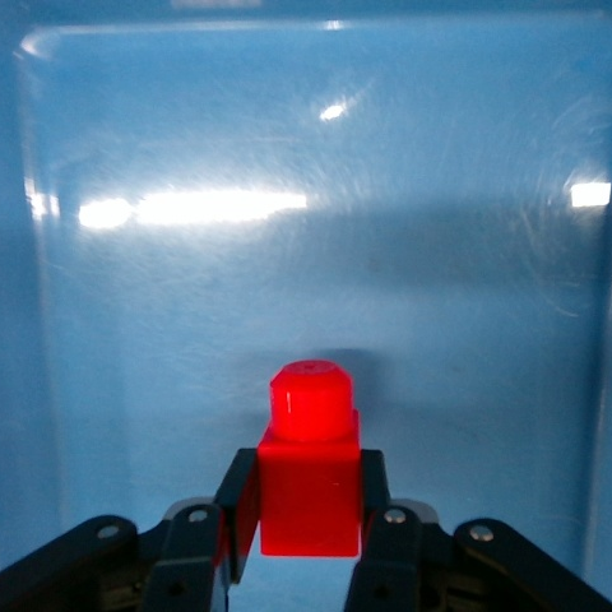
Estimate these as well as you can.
the stepped red block estimated length (cm) = 5.9
the stepped red block physical width (cm) = 3.0
